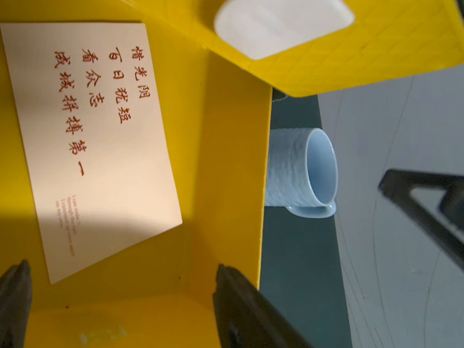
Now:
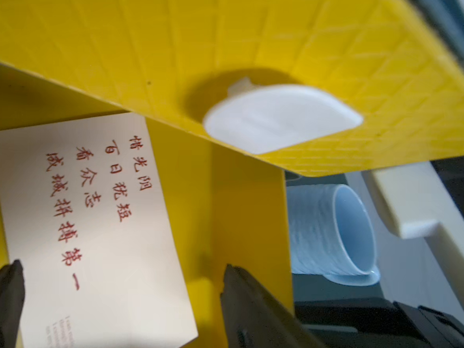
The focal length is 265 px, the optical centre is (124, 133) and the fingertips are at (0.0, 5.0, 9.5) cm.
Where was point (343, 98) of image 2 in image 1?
out of view
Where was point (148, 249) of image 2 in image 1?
[144, 150]
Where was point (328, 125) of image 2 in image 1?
[324, 23]
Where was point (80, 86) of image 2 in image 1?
out of view
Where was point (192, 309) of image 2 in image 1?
[179, 202]
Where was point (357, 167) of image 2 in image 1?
[338, 85]
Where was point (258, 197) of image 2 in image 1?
[245, 119]
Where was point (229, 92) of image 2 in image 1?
out of view
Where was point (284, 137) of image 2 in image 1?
[284, 37]
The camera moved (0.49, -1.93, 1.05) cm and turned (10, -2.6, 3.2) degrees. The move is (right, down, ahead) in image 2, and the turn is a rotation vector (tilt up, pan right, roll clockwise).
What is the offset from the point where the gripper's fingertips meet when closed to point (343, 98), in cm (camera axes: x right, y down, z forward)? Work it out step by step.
Same point in image 1: out of view, so can't triangulate
Depth ≈ 7.6 cm
Right of the camera = (x − centre x) × depth / focal length = (343 − 124) × 7.6 / 265 = 6.3 cm
Down from the camera = (y − centre y) × depth / focal length = (98 − 133) × 7.6 / 265 = -1.0 cm
From the fingertips = (right, down, depth) − fingertips = (6.3, -1.0, 7.6) − (0.0, 5.0, 9.5) = (6.3, -6.0, -1.9) cm
Between the fingers? no
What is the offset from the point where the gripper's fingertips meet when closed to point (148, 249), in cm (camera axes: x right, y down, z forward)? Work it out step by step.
Same point in image 1: (144, 150)
Lens distortion: small, but non-square pixels can throw off triangulation
Depth ≈ 16.4 cm
Right of the camera ≈ 1.5 cm
Down from the camera ≈ 6.7 cm
From the fingertips = (right, down, depth) − fingertips = (1.5, 6.7, 16.4) − (0.0, 5.0, 9.5) = (1.5, 1.7, 6.9) cm
Between the fingers? no
